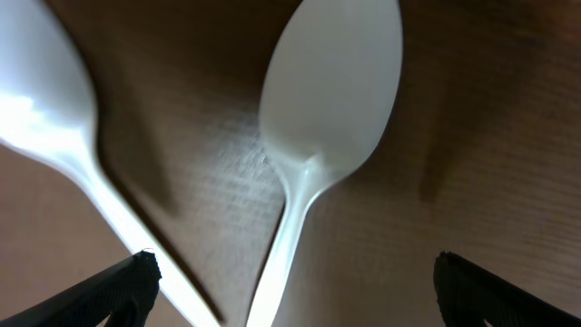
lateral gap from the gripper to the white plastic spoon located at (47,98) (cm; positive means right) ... -6.9
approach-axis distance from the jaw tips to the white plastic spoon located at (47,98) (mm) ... 12
